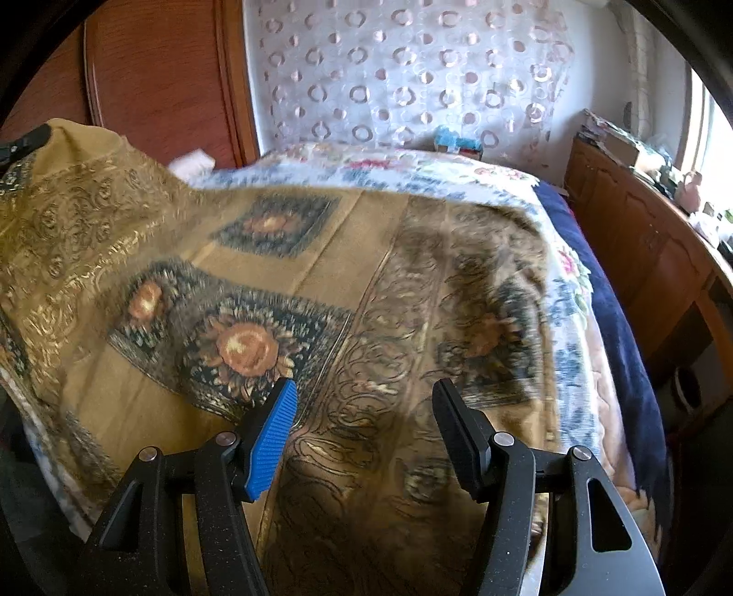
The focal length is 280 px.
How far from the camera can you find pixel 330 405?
0.119 metres

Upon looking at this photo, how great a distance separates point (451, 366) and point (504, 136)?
6.500 ft

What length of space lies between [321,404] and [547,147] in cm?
213.2

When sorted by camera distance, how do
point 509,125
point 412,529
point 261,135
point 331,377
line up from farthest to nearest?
point 261,135, point 509,125, point 331,377, point 412,529

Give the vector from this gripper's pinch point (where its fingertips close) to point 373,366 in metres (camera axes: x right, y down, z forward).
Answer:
(0.002, -0.012, 0.002)

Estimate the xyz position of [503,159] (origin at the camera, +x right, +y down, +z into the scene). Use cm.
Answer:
(93.3, -104.2, 156.1)

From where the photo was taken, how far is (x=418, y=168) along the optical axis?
3.411 ft

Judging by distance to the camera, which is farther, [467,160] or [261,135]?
[261,135]

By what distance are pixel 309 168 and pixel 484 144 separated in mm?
1247

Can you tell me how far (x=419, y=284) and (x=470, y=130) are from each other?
190.0 centimetres

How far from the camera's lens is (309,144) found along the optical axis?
1.263m

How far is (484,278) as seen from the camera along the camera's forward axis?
0.524 feet

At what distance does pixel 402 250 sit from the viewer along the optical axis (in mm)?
190

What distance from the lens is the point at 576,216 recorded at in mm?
1364

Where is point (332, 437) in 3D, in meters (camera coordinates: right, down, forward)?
(-0.013, 0.051, 0.109)

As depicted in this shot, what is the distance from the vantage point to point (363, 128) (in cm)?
165.6

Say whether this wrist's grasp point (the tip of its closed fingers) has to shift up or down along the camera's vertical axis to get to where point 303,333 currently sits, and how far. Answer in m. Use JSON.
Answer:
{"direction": "up", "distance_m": 0.027}

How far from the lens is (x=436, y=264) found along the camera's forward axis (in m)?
0.177

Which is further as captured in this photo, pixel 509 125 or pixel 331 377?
pixel 509 125

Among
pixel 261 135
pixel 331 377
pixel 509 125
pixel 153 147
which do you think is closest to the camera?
pixel 331 377

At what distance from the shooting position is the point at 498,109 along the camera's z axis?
1331mm

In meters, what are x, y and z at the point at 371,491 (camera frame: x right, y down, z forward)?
(0.002, 0.067, 0.093)

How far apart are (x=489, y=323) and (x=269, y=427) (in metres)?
0.115

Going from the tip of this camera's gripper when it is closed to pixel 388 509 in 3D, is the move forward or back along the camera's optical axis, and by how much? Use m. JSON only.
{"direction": "back", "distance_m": 0.041}

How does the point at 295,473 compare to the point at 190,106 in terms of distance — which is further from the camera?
the point at 190,106

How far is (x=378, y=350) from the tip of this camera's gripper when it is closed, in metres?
0.021

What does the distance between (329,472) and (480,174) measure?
1225 millimetres
